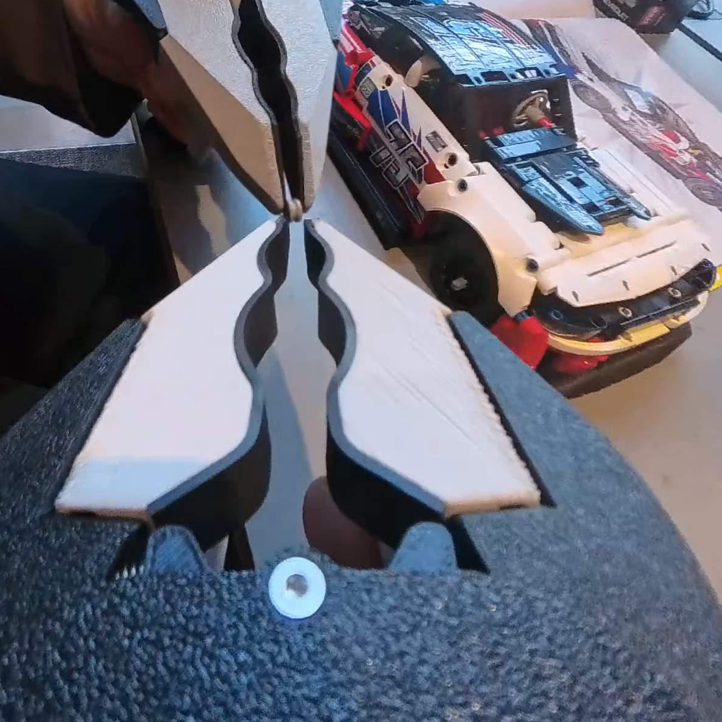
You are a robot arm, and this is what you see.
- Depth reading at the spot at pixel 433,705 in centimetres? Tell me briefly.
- Estimated at 5.1 cm.
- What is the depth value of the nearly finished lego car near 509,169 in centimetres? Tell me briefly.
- Roughly 22.9 cm from the viewpoint.
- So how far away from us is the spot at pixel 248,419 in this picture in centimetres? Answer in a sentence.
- I'd say 7.6 cm.
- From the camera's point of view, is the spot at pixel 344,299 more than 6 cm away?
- yes
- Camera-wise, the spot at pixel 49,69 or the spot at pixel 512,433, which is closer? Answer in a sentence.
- The spot at pixel 512,433 sits closer.
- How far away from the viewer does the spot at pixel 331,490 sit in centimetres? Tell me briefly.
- Roughly 8.3 cm.
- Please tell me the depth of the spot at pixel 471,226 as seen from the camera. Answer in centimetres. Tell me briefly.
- 22.0 cm.
